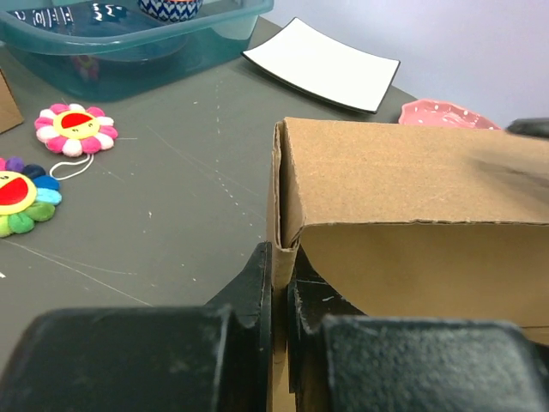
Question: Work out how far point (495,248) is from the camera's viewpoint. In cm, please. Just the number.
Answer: 19.4

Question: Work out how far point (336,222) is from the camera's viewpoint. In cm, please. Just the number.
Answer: 8.7

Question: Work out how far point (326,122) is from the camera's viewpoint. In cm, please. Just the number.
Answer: 13.1

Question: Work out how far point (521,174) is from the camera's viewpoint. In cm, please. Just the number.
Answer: 11.5

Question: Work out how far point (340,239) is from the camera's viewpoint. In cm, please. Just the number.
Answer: 17.7

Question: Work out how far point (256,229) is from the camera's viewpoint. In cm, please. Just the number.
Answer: 31.7

